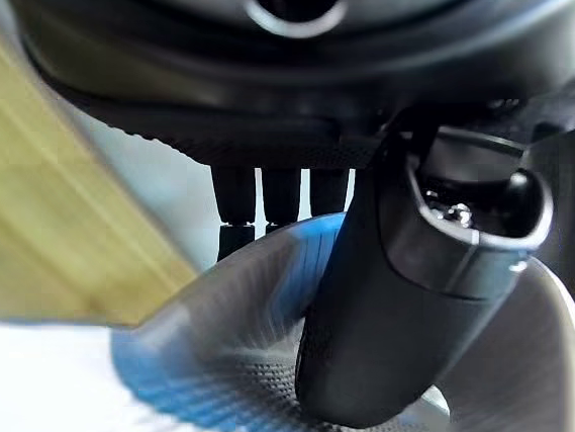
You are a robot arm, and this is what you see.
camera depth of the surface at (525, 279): 7.9 centimeters
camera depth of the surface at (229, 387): 7.7 centimeters
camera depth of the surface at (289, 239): 9.3 centimeters
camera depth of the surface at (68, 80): 5.5 centimeters
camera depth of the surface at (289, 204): 14.1 centimeters
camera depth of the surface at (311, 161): 8.0 centimeters
